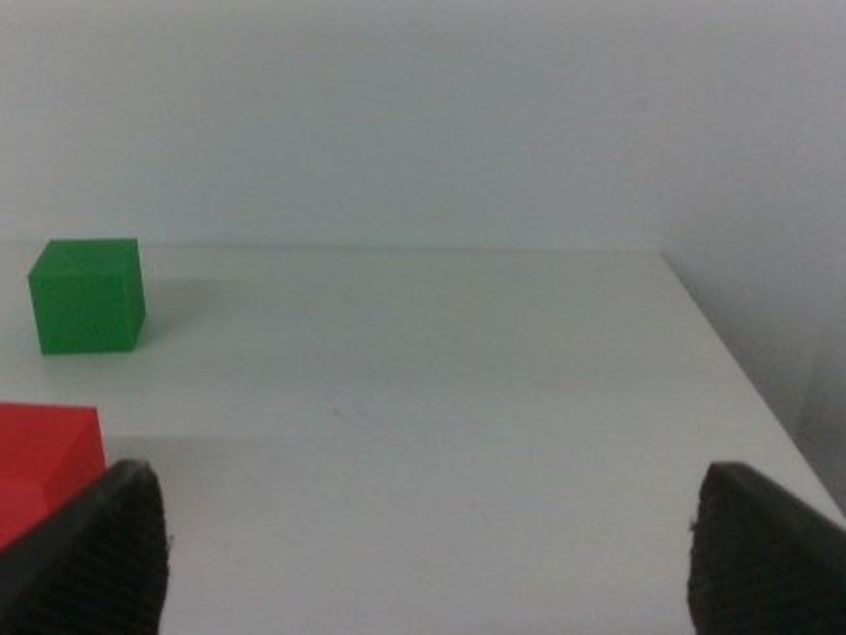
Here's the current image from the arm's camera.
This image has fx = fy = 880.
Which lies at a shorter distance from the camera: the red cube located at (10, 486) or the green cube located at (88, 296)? red cube
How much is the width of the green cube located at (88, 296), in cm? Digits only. 6
